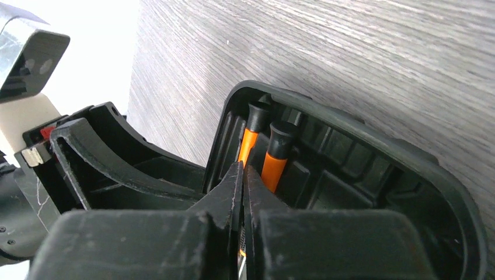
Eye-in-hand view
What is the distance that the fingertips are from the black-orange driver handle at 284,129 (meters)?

0.038 meters from the fingertips.

